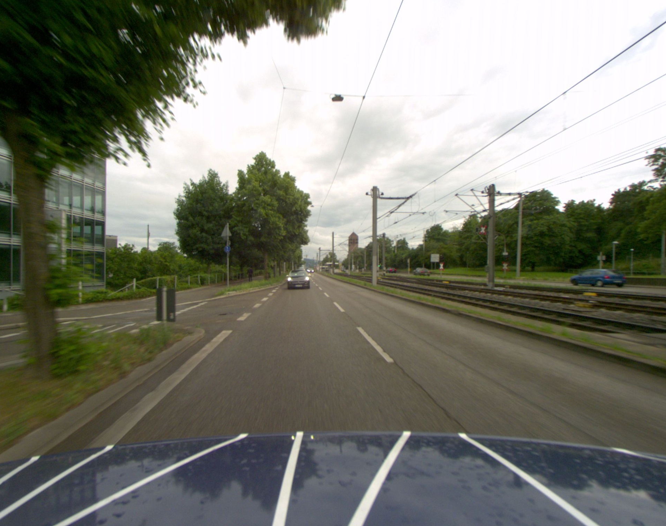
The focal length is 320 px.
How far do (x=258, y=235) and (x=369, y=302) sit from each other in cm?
2190

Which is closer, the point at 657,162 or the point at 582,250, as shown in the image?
the point at 657,162

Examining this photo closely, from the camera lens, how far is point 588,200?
68652mm

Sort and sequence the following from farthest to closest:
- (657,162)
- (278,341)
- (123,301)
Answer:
(657,162), (123,301), (278,341)

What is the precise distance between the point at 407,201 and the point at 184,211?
71.0 ft

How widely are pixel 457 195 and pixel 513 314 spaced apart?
16017 mm

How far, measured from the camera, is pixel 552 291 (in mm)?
21294

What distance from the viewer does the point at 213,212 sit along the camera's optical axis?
3110 centimetres

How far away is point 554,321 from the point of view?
441 inches

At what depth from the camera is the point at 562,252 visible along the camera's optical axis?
5879 cm

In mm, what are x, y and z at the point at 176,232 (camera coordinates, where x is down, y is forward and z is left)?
(-3314, 32878, 17175)

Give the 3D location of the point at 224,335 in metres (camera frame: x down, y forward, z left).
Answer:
(1.82, 7.60, 2.75)

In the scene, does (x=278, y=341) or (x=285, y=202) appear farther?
(x=285, y=202)

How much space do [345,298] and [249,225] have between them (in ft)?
59.9

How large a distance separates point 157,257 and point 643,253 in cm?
8686

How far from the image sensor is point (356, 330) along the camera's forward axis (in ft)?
27.1

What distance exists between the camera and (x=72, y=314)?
3.71 metres

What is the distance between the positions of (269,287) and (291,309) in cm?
1357

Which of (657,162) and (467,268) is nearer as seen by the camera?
(657,162)

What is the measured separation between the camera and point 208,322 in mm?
9490

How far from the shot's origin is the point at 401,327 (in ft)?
28.6

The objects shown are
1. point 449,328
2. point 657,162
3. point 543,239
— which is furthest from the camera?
point 543,239

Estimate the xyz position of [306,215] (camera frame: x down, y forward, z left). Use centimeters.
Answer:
(-500, 3384, 308)
